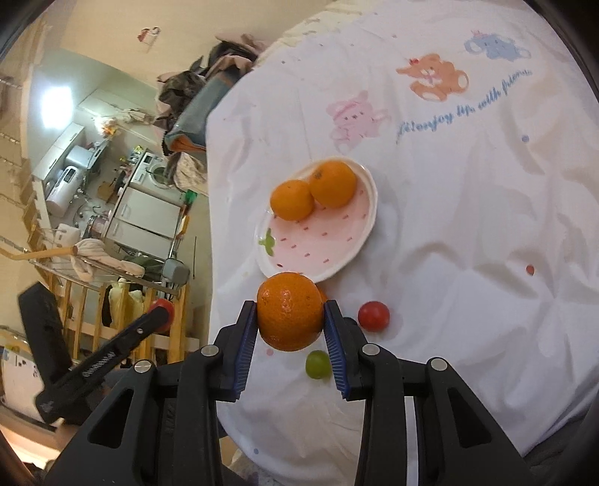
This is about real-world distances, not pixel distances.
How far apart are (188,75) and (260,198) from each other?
0.720 m

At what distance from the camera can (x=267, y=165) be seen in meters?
0.441

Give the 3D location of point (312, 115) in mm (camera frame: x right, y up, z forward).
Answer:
(42, 267, 406)

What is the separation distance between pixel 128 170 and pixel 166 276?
164.4cm

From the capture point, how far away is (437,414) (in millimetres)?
43

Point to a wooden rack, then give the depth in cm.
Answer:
(98, 317), 127.6 cm

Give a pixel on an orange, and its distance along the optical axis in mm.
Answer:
(289, 311), 105 mm

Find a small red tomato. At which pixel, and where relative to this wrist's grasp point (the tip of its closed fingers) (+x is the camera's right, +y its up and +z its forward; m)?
[373, 316], offset (0.076, -0.027, 0.070)

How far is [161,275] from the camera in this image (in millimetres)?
2094

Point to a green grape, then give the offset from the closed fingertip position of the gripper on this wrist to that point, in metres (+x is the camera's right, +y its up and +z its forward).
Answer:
[318, 365], offset (0.028, -0.084, 0.087)

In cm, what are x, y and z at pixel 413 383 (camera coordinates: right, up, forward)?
(4.2, -4.6, 6.1)

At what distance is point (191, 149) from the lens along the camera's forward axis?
52.4 cm

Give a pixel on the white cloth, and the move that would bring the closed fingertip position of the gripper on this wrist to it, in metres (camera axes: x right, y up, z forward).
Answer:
(468,224), offset (0.167, 0.059, 0.040)

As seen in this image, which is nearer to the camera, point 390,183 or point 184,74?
point 390,183

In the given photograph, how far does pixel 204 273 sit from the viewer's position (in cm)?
163.2

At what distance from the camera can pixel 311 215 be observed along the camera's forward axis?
13.27 inches

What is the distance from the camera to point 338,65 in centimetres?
40.1

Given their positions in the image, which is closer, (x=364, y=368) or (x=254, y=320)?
(x=364, y=368)

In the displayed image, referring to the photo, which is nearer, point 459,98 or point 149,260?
point 459,98

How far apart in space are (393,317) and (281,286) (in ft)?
0.471

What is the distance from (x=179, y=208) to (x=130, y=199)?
656 mm

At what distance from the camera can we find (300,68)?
0.473 m
